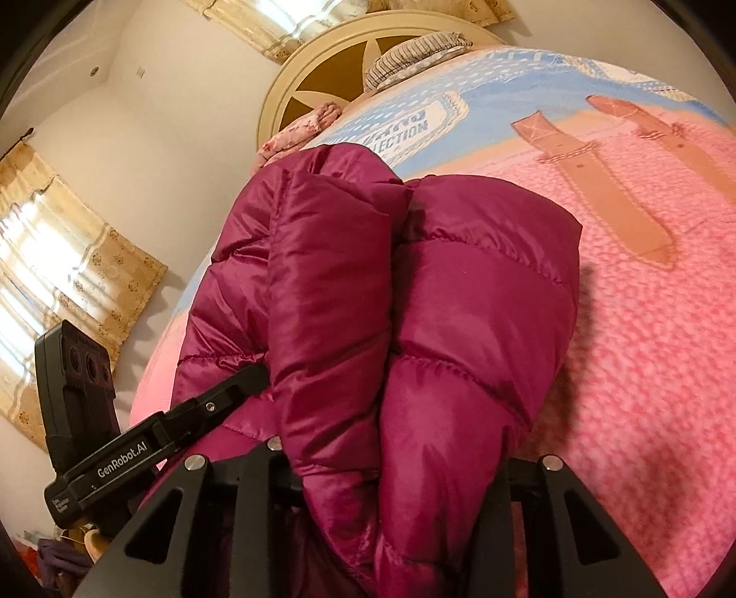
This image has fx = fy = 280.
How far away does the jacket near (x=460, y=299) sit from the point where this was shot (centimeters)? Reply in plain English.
The estimated depth of the jacket near (x=460, y=299) from the camera is 8.3 centimeters.
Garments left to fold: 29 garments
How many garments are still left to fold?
There are 29 garments left to fold.
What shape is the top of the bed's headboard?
The top of the headboard is a rounded arch.
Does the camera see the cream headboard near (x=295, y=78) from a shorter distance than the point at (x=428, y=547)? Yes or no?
No.
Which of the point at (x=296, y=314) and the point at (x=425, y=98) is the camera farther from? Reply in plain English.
Ranking the point at (x=296, y=314) and the point at (x=425, y=98) by depth, the farther comes out as the point at (x=425, y=98).
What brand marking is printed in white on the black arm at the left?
The black arm is marked "GenRobot.AI".
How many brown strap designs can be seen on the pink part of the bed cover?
Two straps
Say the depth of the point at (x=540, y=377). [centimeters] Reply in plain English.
Judging by eye, the point at (x=540, y=377) is 7.3 centimeters from the camera.
